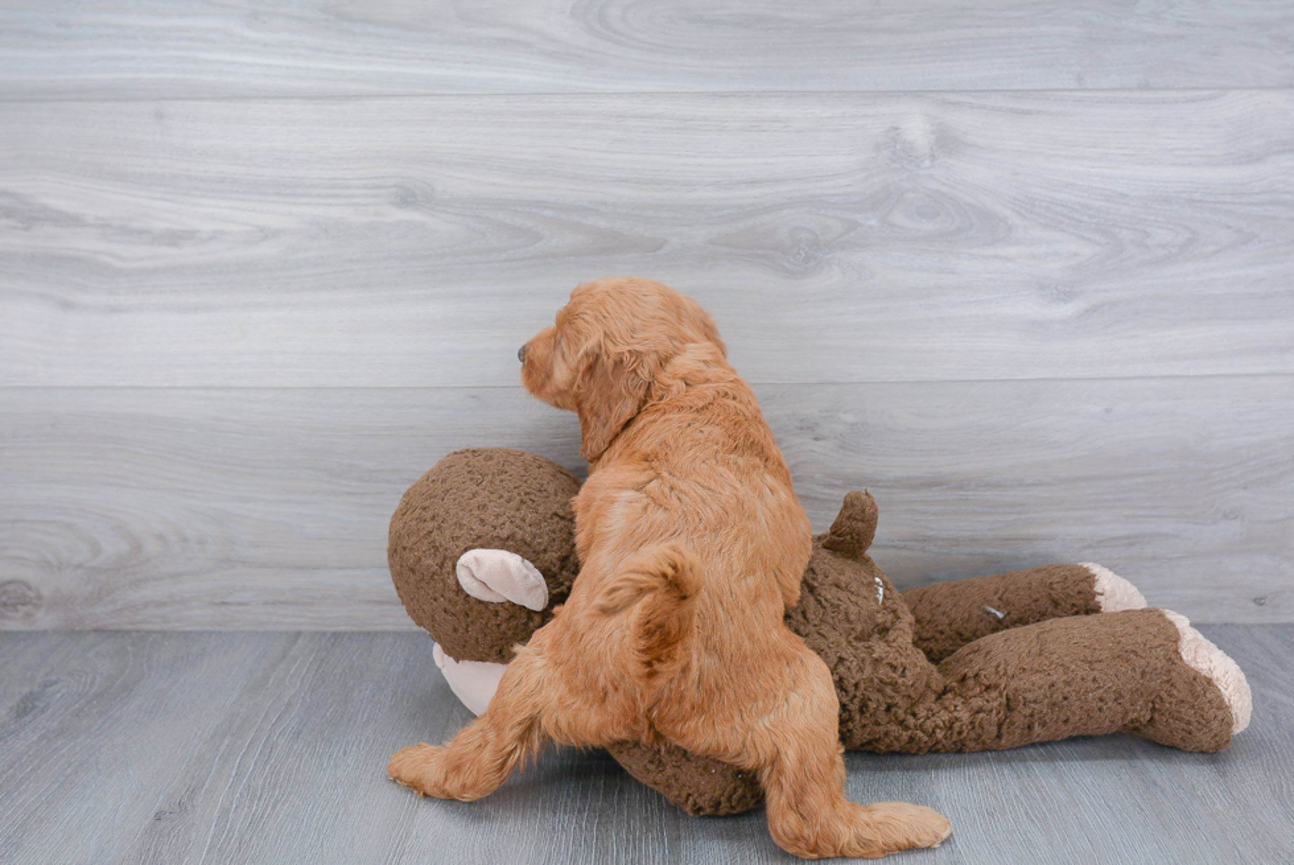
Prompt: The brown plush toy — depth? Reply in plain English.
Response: It's about 0.788 metres away.

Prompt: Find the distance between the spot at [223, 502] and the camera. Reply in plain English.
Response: I'd estimate 0.952 metres.

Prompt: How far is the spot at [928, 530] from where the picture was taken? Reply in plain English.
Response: Close to 0.936 metres.

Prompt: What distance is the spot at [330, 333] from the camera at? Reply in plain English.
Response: Around 0.914 metres.

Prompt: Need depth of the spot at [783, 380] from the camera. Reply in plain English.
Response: The spot at [783, 380] sits about 0.907 metres away.

